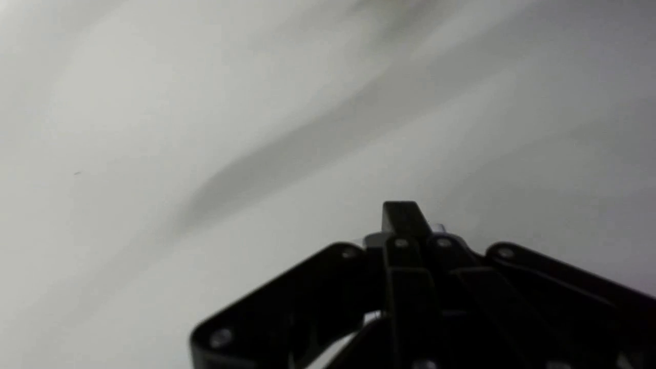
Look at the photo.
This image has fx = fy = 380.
Which is at a greater distance from the camera, the spot at pixel <443, 188> or the spot at pixel <77, 103>? the spot at pixel <77, 103>
please estimate depth for the spot at pixel <541, 231>
(Unit: mm) 236mm
The spot at pixel <638, 237> or the spot at pixel <576, 39>: which one is farther away from the camera? the spot at pixel <576, 39>
Between the spot at pixel <526, 225> and the spot at pixel <478, 119>, which is nearer the lens? the spot at pixel <526, 225>
